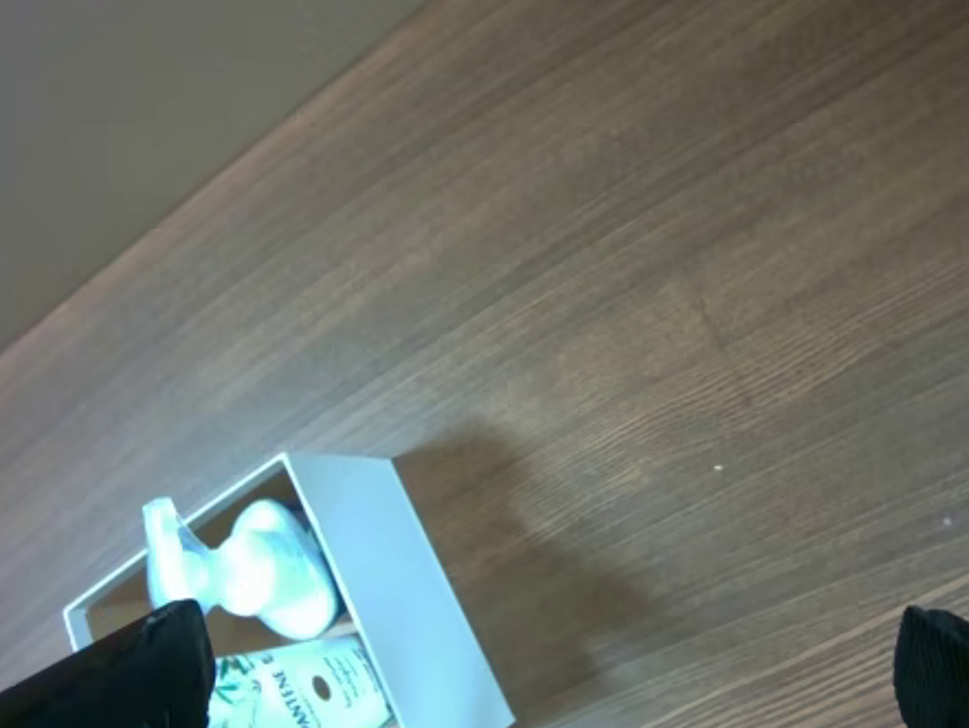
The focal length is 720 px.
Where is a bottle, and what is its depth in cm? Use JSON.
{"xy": [258, 577], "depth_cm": 35.1}
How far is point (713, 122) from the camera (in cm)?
44.2
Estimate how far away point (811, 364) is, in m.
0.40
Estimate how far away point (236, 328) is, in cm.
54.4
